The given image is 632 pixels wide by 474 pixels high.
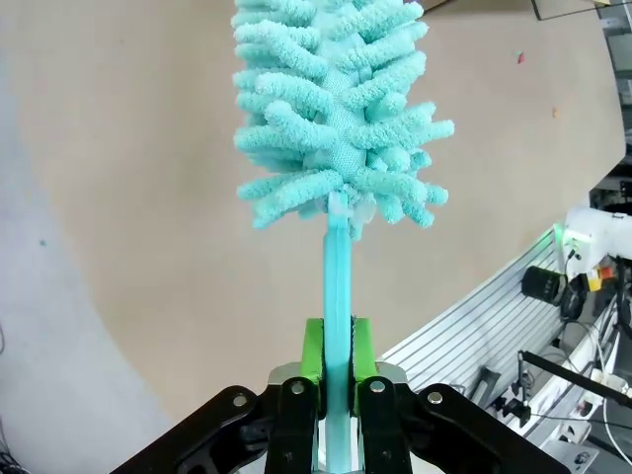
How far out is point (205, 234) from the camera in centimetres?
34.3

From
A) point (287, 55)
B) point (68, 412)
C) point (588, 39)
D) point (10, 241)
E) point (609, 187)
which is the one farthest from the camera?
point (609, 187)

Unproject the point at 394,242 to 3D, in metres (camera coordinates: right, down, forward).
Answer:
(0.095, 0.000, 0.434)

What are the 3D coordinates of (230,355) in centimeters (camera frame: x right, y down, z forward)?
(-9.6, 12.6, 37.7)

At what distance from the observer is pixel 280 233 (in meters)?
0.375

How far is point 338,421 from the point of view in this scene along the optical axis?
0.116 m

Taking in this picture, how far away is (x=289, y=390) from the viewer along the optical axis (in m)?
0.100

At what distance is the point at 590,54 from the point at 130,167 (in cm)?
94.6

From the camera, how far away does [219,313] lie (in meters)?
0.364

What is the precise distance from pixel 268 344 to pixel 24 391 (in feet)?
1.178

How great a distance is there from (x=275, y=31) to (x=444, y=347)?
2.432ft

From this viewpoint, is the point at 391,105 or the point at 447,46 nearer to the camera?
the point at 391,105

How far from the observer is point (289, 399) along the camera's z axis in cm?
9.6

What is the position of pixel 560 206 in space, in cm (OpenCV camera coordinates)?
(47.3, -6.9, 58.3)

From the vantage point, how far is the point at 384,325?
17.82 inches

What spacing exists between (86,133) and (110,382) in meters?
0.297

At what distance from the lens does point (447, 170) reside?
17.64 inches

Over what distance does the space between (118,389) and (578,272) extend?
3.665 feet

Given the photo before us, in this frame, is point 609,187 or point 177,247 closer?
point 177,247

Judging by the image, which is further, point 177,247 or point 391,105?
point 177,247

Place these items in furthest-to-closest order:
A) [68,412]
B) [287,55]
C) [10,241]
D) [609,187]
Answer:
[609,187], [68,412], [10,241], [287,55]

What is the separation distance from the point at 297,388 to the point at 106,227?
287mm

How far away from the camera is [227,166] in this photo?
33.9 cm
